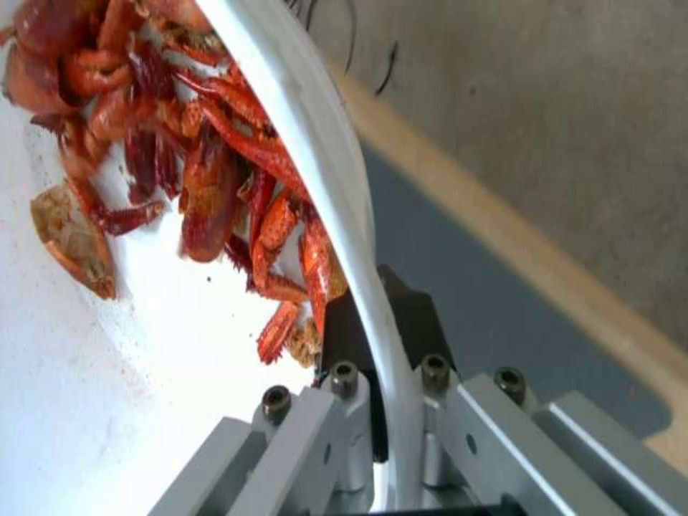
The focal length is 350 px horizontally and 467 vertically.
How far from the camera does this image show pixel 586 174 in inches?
33.66

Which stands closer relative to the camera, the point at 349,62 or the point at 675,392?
the point at 675,392

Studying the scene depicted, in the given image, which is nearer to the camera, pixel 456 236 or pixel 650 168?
pixel 456 236

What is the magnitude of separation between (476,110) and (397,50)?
0.27 metres

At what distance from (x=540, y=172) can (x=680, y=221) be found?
0.30 meters

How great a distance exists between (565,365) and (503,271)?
7.0cm

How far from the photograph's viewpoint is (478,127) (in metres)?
0.97

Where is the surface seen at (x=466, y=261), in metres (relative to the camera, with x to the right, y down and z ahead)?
(0.096, -0.001, 0.271)

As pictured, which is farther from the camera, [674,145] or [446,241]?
[674,145]

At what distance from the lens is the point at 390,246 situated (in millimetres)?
306

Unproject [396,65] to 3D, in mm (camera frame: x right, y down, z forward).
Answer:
(163, -444, 1042)

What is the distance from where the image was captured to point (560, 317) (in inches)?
9.63

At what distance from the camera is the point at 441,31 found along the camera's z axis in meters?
0.93

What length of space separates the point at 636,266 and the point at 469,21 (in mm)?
626

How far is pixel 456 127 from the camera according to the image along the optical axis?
1011 mm

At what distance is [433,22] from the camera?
0.93 metres

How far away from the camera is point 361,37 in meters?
1.07
